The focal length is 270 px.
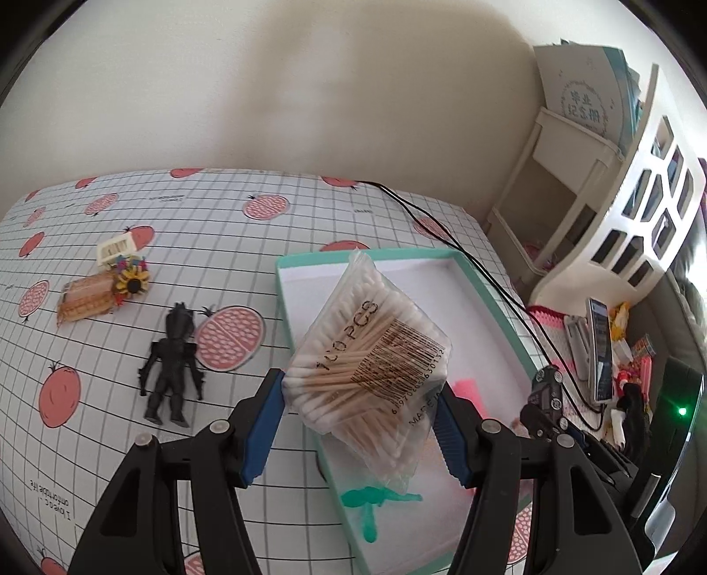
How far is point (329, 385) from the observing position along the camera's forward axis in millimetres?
109

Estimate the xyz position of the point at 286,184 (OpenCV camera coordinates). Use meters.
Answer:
(-0.109, -0.194, 0.405)

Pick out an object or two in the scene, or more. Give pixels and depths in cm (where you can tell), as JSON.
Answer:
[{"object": "teal box", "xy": [487, 298], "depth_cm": 29.4}, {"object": "toothpick box", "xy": [84, 301]}, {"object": "sunflower", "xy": [131, 281], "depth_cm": 19.9}, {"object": "green toy", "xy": [369, 502], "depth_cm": 15.2}]

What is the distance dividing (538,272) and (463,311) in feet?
0.75

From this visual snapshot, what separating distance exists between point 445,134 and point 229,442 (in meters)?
0.56

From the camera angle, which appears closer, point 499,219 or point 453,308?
point 453,308

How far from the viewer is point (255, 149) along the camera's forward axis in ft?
1.44

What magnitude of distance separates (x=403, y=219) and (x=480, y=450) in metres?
0.39

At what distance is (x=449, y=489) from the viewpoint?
171mm

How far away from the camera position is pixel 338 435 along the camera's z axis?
0.11 m

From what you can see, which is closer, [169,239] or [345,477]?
[345,477]

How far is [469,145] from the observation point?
0.44m

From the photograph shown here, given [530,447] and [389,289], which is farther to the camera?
[389,289]

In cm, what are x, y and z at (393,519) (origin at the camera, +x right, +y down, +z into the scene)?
(3.0, 15.9, 15.1)

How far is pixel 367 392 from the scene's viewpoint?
0.352 feet

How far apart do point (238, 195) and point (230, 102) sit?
0.21 metres

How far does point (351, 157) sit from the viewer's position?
0.47 metres

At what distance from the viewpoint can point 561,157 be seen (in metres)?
0.32
